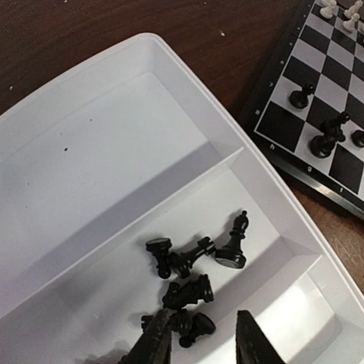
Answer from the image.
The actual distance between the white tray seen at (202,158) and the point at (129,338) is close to 13 centimeters.
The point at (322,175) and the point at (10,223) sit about 22 centimeters from each other.
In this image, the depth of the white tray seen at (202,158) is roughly 17 centimeters.
